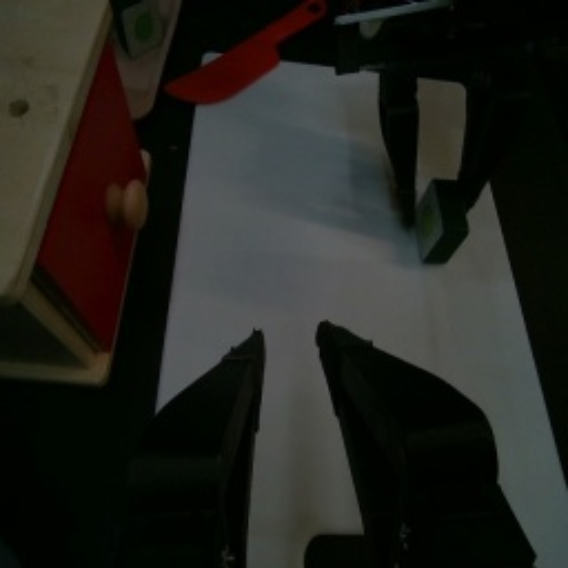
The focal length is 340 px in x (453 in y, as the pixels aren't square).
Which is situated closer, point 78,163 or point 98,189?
point 78,163

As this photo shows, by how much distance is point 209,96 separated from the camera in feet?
1.048

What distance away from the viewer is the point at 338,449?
226mm

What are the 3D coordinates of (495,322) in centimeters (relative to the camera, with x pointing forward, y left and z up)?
(26.9, -16.7, -1.9)

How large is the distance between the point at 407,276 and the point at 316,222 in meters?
0.081

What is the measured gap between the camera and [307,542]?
8.15 inches

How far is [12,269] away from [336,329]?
13.1 cm

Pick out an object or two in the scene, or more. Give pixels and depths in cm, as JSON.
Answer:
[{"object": "red knife", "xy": [245, 65], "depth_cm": 33.9}]

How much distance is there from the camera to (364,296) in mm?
266

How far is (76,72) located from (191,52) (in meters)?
0.199

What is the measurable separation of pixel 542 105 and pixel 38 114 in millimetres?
456

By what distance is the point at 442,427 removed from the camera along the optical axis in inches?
2.85

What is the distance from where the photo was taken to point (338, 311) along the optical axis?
26.0 centimetres

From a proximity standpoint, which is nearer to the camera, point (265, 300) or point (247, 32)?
point (265, 300)

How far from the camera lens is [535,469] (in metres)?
0.233

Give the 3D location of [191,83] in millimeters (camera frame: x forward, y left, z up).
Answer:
(322, 89, 148)

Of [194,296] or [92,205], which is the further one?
[194,296]

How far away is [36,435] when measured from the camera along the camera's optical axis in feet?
0.700
